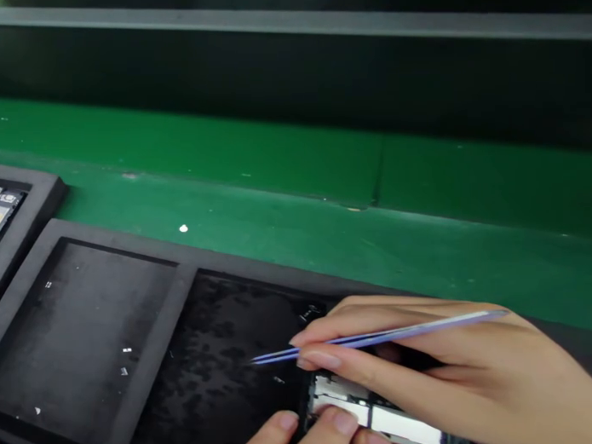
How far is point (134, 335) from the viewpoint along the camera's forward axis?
173mm

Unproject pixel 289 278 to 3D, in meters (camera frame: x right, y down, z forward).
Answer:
(-0.001, 0.053, 0.224)

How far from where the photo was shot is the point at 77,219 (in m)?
0.203

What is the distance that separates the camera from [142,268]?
0.201 m

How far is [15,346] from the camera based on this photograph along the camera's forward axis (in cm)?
12.9

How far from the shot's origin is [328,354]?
162mm

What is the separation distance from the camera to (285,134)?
360 millimetres

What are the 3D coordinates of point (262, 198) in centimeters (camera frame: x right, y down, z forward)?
(-2.6, -3.0, 28.9)

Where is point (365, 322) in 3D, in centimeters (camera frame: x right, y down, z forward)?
(3.2, 6.6, 17.1)

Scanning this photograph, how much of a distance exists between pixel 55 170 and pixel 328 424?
334 millimetres

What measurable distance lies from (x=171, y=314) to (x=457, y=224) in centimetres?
25.8

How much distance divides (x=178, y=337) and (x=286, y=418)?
8.5 centimetres

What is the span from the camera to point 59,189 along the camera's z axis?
19.5cm

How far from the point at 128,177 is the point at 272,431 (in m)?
0.277

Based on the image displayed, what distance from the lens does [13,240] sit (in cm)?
14.7

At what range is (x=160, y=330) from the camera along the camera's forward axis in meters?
0.167
